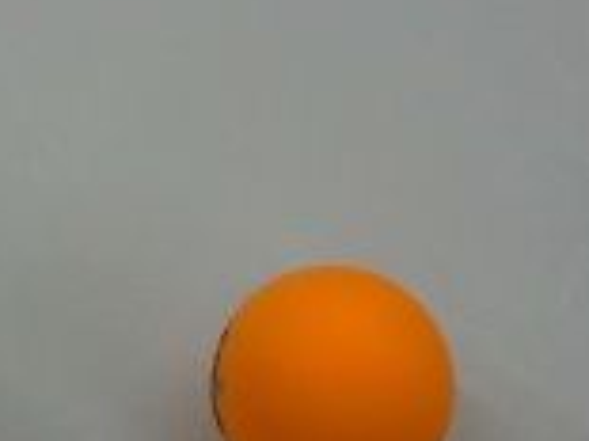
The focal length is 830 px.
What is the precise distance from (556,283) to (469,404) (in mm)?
41

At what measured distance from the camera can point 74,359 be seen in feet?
0.51

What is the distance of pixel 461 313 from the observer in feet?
0.59

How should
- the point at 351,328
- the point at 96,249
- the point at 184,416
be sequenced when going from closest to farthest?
the point at 351,328, the point at 184,416, the point at 96,249

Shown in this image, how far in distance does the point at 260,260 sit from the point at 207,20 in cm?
8.5

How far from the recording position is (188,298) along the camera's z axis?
6.70 inches

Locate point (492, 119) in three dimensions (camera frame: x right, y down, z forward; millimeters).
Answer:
(52, -26, 223)

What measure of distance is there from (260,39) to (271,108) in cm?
2.7

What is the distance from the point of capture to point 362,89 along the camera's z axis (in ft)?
0.73

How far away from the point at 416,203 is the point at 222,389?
0.09m

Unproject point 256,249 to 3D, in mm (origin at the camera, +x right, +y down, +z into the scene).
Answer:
(-9, 6, 182)

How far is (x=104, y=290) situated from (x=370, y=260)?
58 millimetres

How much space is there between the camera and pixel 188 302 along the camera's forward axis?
6.68 inches

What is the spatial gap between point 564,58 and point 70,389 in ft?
0.56

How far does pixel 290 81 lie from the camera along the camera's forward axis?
22.0 cm

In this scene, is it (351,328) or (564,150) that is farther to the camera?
(564,150)

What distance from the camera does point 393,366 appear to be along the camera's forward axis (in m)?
0.13

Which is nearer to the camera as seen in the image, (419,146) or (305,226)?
(305,226)

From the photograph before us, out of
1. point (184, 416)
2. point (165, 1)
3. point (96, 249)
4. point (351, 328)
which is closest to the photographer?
point (351, 328)

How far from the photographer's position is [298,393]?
0.12 metres

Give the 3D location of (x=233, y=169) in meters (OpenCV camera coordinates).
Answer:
(-0.015, -0.012, 0.196)

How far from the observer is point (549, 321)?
0.18 metres

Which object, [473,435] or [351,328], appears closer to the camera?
[351,328]
